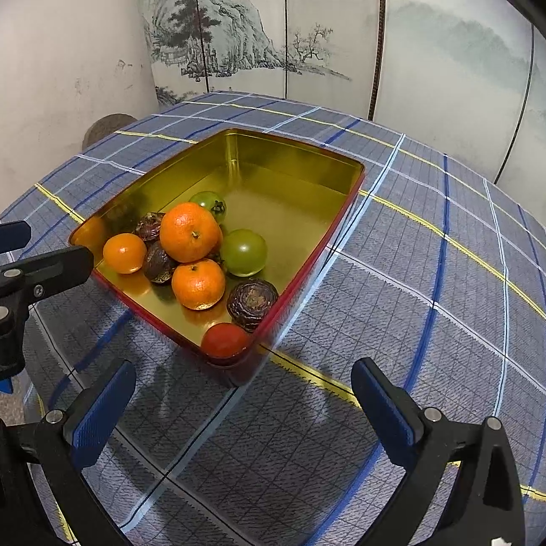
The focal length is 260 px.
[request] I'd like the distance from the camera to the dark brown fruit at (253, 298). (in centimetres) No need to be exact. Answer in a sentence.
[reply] The dark brown fruit at (253, 298) sits 17 cm from the camera.
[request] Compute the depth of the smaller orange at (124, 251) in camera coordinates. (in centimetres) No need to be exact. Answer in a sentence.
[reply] Along the camera's viewing axis, the smaller orange at (124, 251) is 19 cm out.
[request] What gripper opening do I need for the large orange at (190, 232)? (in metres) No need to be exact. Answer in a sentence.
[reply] Edge to edge, the large orange at (190, 232) spans 0.04 m.
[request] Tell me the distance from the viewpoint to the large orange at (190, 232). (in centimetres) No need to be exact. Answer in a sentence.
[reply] The large orange at (190, 232) appears at a camera distance of 16 cm.
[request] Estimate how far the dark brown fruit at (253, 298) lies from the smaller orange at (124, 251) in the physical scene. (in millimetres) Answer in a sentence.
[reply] As the crow flies, the smaller orange at (124, 251) to the dark brown fruit at (253, 298) is 112 mm.
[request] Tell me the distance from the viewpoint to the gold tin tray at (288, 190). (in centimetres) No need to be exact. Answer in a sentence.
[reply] From the viewpoint of this photo, the gold tin tray at (288, 190) is 27 cm away.
